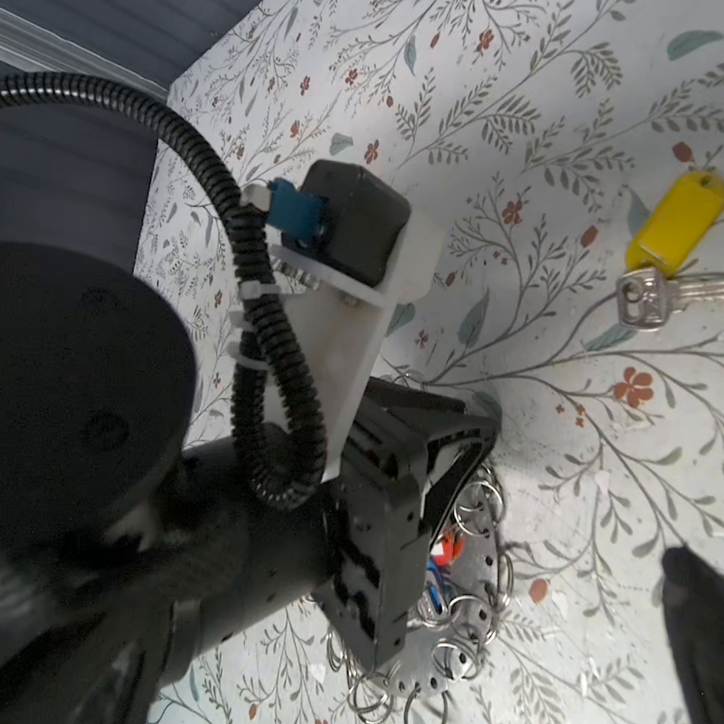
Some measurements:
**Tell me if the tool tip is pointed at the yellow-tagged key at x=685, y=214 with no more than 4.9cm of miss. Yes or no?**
no

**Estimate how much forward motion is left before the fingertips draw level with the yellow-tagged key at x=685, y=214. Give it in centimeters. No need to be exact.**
The forward distance from the fingertips along the approach axis to the yellow-tagged key at x=685, y=214 is 13cm.

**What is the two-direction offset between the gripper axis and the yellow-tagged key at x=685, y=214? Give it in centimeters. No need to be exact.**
The alignment correction needed for the yellow-tagged key at x=685, y=214 in the gripper's frame is 11cm to the right and 2cm up.

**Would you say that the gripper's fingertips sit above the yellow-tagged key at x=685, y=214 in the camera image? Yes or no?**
No.

